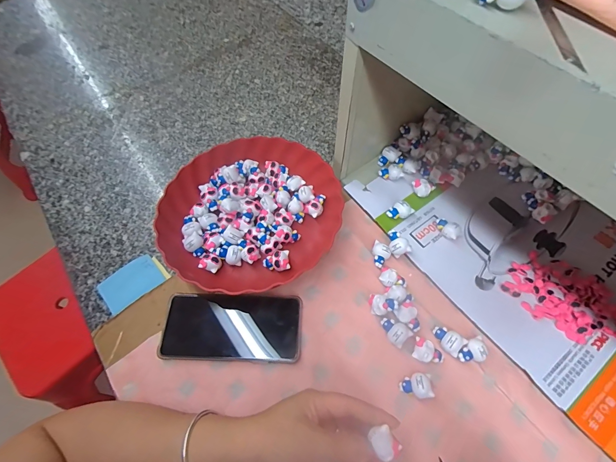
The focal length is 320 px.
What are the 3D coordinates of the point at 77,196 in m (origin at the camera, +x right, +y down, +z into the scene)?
(-0.353, -0.052, 0.486)

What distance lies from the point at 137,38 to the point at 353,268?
67.1 centimetres

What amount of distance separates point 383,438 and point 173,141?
519 millimetres

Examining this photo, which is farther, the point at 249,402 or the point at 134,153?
the point at 134,153

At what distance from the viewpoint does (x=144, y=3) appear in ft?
2.403

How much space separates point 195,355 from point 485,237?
1.317 feet

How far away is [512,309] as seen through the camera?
0.382 metres

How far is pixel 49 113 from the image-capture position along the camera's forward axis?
1.858 feet

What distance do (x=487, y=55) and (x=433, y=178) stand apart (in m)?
0.264

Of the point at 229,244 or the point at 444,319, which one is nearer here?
the point at 444,319

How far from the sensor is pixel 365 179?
0.473m

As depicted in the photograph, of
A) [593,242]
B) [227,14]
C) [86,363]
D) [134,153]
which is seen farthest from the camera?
[227,14]

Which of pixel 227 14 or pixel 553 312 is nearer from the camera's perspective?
pixel 553 312

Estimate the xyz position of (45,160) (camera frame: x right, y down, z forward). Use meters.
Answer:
(-0.429, -0.116, 0.517)

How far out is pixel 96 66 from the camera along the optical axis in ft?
2.102

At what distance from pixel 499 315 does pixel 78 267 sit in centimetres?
54.6

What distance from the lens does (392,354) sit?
370mm

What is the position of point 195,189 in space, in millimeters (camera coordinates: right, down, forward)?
(-164, -60, 460)

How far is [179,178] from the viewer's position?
449 mm

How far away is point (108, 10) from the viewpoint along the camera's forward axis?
738 millimetres

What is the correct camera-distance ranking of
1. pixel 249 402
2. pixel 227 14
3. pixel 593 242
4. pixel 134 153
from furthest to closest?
pixel 227 14
pixel 134 153
pixel 593 242
pixel 249 402

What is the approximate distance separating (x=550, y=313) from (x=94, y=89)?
0.815m

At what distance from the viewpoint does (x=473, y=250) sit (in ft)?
1.379
